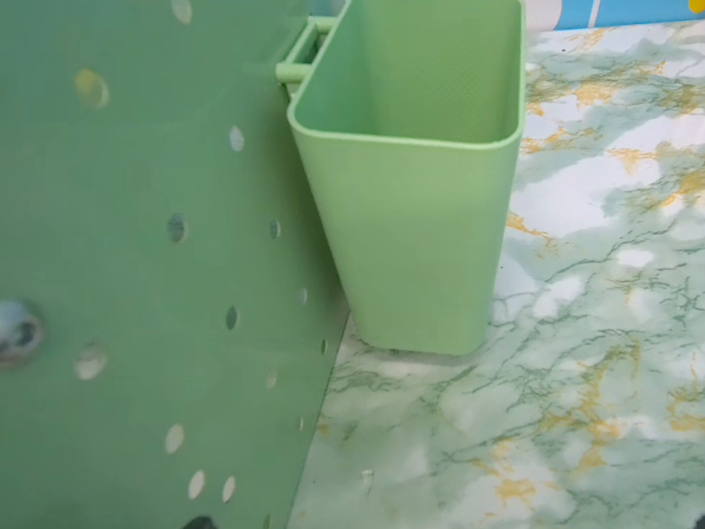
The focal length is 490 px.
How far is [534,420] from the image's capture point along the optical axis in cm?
17.9

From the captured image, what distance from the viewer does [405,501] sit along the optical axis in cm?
16.9

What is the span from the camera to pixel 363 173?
13.2 cm

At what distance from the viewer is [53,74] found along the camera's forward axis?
82 mm

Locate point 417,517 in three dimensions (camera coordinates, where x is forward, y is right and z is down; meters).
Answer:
(0.165, 0.023, 0.082)

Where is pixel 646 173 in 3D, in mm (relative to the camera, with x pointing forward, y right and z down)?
(262, 174, -50)

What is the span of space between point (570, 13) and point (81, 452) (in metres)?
0.466

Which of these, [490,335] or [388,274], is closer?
[388,274]

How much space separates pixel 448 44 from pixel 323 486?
16.1 cm

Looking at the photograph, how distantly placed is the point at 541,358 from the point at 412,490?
7.4 cm

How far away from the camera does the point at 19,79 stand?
0.255ft

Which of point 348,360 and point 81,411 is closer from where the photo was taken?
point 81,411

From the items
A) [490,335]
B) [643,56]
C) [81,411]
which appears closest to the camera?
[81,411]

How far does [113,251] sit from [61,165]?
1.6 centimetres

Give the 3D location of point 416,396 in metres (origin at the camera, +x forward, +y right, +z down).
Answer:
(0.194, 0.027, 0.050)

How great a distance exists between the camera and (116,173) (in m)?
0.093

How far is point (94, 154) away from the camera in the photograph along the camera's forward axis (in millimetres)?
89

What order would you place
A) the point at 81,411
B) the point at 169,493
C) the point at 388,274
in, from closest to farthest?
the point at 81,411 < the point at 169,493 < the point at 388,274

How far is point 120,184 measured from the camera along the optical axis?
9.4 centimetres

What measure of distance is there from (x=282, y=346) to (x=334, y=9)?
11.7 cm

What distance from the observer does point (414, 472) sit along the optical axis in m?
0.175

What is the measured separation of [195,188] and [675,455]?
18.0 cm

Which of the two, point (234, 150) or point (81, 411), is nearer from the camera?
point (81, 411)
